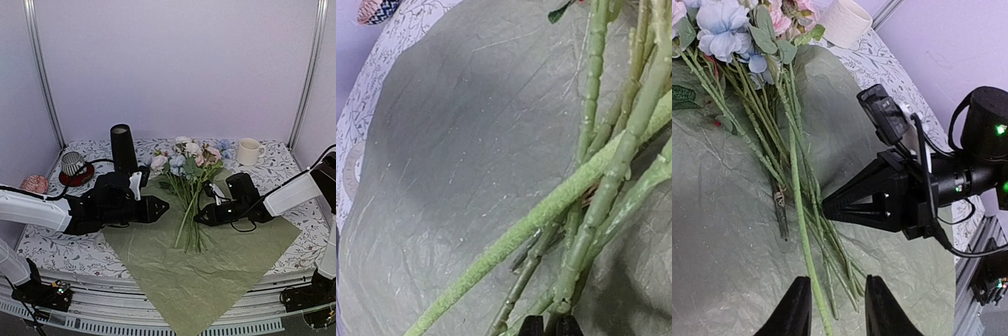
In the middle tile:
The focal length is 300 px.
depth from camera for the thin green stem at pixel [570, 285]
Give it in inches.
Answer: 3.5
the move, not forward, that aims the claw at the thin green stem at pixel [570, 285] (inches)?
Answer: right: 0.2 and up: 0.7
